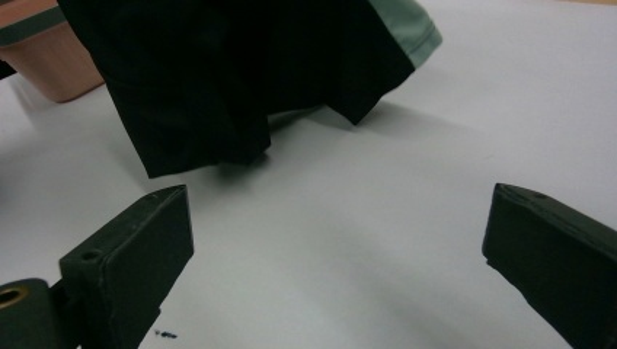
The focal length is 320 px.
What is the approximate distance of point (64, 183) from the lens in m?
0.268

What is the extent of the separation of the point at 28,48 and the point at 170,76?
27.4cm

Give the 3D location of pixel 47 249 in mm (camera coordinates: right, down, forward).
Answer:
(-183, 53, 220)

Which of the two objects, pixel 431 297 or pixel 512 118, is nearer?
pixel 431 297

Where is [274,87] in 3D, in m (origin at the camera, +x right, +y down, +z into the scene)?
(-0.025, -0.064, 0.233)

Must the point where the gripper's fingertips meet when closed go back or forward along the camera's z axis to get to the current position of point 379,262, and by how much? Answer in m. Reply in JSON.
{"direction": "forward", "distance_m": 0.053}

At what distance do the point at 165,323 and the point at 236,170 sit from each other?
10.8cm

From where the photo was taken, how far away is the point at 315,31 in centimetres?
21.2

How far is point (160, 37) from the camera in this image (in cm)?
15.7

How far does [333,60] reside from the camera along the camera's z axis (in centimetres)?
22.6

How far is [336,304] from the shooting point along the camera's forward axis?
0.155m

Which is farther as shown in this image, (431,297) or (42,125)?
(42,125)

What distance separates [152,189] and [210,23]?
0.134m

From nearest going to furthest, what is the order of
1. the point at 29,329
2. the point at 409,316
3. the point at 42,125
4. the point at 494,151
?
1. the point at 29,329
2. the point at 409,316
3. the point at 494,151
4. the point at 42,125

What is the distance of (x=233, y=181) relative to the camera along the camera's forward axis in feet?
0.746

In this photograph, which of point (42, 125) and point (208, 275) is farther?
point (42, 125)

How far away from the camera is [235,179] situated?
228 mm

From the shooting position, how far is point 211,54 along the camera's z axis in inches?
6.62

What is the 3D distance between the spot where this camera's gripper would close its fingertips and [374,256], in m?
0.072

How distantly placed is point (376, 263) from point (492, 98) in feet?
0.514

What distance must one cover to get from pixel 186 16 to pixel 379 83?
0.123m

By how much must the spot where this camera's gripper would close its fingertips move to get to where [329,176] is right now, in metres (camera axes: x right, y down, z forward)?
(0.006, -0.005, 0.099)

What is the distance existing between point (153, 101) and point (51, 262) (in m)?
0.137

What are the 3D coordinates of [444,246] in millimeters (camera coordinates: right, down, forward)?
(71, 38, 163)

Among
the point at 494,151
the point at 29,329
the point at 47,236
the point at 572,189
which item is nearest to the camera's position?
the point at 29,329

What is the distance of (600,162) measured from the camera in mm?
177

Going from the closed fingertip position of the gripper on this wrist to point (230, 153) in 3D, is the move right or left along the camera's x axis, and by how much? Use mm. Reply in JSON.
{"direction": "left", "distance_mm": 58}
